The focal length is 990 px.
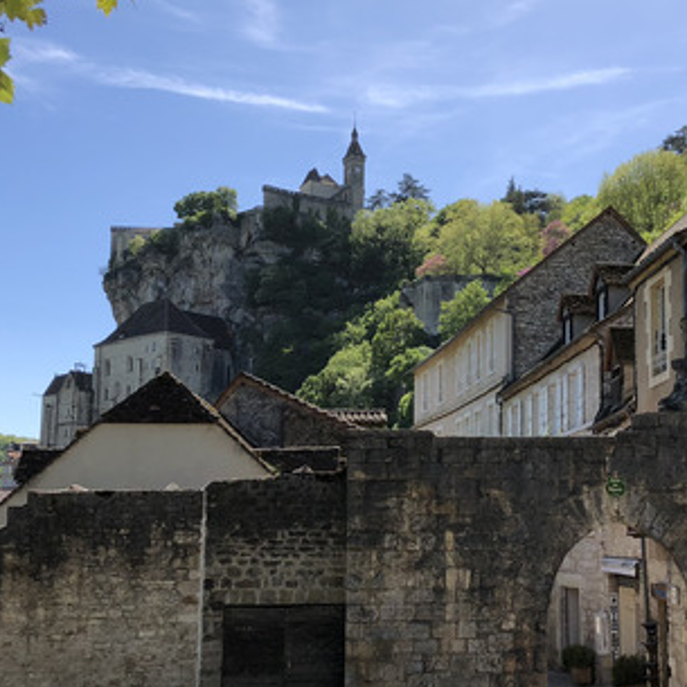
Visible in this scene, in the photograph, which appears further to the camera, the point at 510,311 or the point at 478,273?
the point at 478,273

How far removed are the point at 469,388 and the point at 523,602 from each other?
23.8 metres

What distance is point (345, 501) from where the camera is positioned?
549 inches

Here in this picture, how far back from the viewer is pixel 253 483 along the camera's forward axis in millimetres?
14071

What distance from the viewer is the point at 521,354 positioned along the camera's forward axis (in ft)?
103

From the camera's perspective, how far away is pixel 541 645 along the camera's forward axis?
12.5 meters

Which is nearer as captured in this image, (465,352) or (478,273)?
(465,352)

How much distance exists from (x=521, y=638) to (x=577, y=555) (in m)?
11.2

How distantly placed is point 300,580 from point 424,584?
1.91 metres

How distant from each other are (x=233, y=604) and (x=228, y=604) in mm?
62

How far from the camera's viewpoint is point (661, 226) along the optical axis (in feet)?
192

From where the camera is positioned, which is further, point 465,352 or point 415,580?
point 465,352

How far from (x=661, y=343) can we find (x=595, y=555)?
694cm

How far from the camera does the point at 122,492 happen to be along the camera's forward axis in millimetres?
13633

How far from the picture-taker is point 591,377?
2307 cm

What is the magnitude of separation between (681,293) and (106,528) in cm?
978

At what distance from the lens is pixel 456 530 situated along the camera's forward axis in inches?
511

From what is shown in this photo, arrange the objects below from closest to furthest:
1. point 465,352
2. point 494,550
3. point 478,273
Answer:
point 494,550, point 465,352, point 478,273

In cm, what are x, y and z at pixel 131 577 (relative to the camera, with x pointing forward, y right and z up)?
(1365, -283, -317)

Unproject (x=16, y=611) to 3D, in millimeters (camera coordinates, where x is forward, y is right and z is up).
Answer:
(13360, -4231, -3515)

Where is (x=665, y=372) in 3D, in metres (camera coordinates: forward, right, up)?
(16.76, 5.62, -0.50)

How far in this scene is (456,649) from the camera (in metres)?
12.7

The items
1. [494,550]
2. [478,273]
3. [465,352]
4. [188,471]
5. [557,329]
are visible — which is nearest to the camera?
[494,550]
